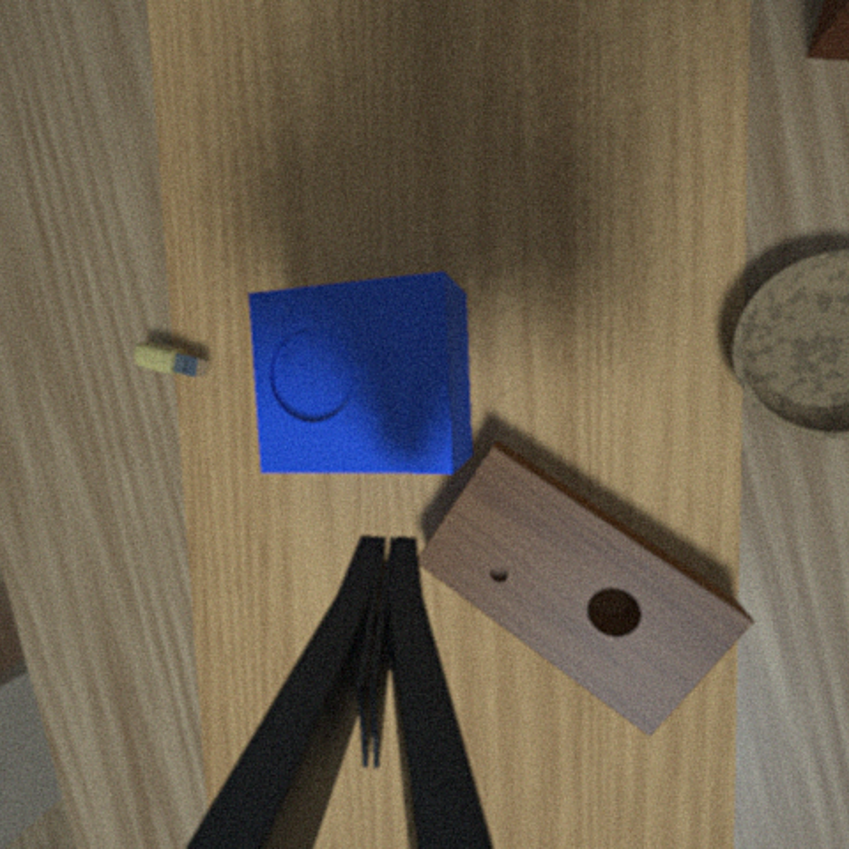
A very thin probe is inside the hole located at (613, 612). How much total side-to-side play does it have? 0.018 m
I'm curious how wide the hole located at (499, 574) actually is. 0.006 m
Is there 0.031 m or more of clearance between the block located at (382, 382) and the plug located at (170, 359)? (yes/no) yes
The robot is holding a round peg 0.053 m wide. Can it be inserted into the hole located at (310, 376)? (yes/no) no
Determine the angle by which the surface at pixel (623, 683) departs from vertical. 90°
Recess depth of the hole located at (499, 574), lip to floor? 0.003 m
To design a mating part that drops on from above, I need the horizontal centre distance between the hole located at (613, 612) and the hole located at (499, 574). 0.040 m
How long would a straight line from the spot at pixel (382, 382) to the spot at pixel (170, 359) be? 0.112 m
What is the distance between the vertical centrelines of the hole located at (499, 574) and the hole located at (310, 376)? 0.094 m
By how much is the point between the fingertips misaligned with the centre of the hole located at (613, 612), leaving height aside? 0.067 m
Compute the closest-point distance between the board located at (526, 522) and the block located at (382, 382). 0.005 m
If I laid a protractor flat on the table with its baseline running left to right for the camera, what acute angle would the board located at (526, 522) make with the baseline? 33°
